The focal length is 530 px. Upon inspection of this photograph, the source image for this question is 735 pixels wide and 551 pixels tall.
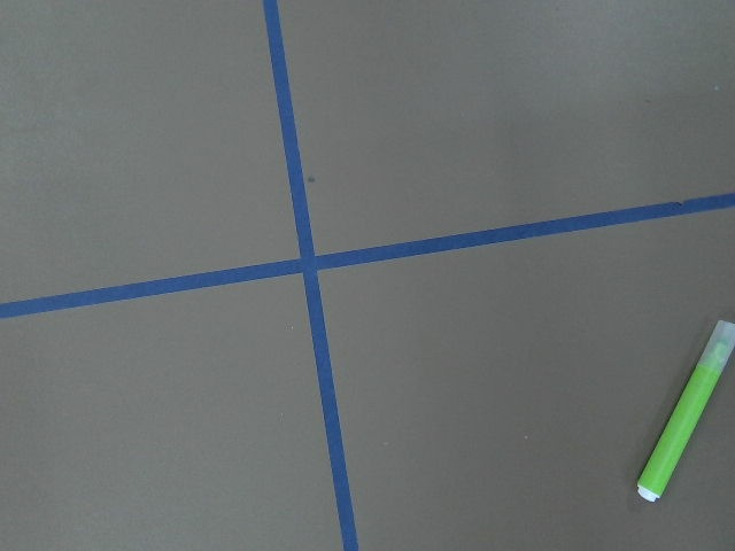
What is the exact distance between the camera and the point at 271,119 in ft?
1.247

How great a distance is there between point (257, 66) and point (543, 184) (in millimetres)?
222

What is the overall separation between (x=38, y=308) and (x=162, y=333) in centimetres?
8.8

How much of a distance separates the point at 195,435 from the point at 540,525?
245mm

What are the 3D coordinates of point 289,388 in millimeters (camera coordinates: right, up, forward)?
(-54, -77, 370)

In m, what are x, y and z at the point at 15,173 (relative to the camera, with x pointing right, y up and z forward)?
(-0.248, 0.073, 0.375)

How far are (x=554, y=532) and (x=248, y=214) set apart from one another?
306mm

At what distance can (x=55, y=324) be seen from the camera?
36.9cm

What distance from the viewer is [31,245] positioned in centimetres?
37.2

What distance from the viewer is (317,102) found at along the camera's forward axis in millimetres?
381

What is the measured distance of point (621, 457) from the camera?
371 millimetres

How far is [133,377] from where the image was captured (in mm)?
368

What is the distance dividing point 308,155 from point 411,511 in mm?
258

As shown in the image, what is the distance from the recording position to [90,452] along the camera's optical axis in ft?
1.196

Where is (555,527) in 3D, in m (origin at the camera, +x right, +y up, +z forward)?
(0.130, -0.173, 0.367)

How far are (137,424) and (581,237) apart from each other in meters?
0.337

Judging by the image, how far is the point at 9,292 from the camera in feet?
1.213

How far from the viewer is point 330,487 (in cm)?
36.6
